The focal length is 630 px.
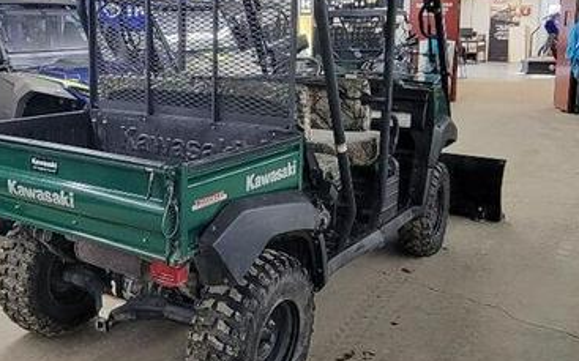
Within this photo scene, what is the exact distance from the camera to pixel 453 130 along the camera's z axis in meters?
4.41

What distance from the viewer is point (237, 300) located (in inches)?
92.7

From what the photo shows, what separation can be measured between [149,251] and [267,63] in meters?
1.06

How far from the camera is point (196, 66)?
2937mm

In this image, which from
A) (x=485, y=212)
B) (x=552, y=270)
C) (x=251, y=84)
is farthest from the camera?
(x=485, y=212)

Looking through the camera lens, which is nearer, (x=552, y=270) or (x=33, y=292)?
(x=33, y=292)

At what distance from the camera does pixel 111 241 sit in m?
2.27

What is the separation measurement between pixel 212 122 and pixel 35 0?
3.78m

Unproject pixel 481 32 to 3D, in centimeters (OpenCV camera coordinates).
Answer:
(709, -555, 2443)

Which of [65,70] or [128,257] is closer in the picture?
[128,257]

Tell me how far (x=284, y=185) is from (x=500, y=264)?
7.52 feet

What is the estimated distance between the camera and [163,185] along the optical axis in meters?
2.09

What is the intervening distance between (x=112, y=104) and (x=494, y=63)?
22.3 metres

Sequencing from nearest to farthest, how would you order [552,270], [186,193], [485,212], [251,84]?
1. [186,193]
2. [251,84]
3. [552,270]
4. [485,212]

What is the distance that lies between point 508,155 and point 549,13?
17.4 metres

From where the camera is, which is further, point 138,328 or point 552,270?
point 552,270

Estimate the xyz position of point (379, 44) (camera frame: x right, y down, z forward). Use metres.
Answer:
(0.55, -0.84, 4.00)

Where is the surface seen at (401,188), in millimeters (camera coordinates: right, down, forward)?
(703, 47, 4163)

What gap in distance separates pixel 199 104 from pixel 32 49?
11.8 feet

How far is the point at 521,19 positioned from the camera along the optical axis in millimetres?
23919

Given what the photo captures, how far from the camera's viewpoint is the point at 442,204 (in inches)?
179

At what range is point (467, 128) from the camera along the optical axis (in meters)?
9.80

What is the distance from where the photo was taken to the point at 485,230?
511 centimetres
